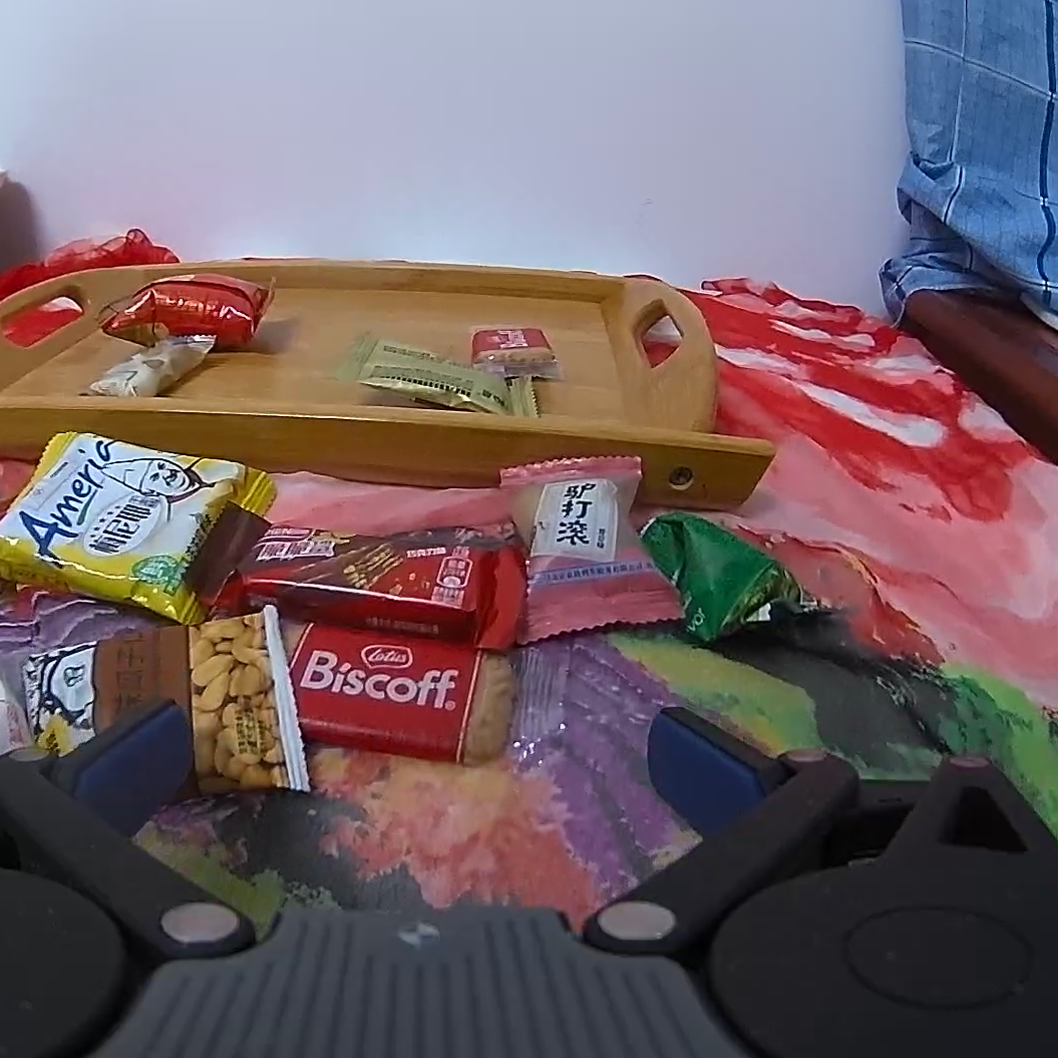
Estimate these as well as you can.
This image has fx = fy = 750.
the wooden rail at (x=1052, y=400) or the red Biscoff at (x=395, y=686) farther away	wooden rail
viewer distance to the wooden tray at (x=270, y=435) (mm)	255
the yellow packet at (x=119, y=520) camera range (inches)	8.7
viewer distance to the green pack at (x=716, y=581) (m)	0.193
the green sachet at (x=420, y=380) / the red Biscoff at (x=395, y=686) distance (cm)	14.0
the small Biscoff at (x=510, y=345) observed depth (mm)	332
